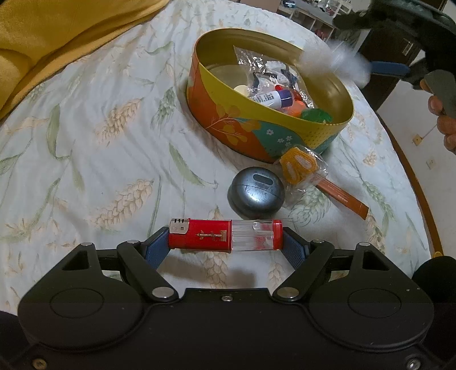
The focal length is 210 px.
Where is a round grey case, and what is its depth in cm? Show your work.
Pixel: (256, 192)
Opposite edges: (227, 193), (285, 193)
Apparent size = 285 − 227 = 58 px
Actual size ≈ 6.8 cm
Distance = focal length × actual size / apparent size = 210 × 6.8 / 58 = 24.6 cm
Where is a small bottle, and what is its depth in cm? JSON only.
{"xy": [272, 98], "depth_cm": 25.6}
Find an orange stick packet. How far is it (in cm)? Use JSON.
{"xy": [345, 196], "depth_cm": 27.6}
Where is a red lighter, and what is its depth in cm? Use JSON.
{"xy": [225, 234], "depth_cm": 12.9}
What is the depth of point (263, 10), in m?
0.78
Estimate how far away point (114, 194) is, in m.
0.20
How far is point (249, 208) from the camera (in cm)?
23.1
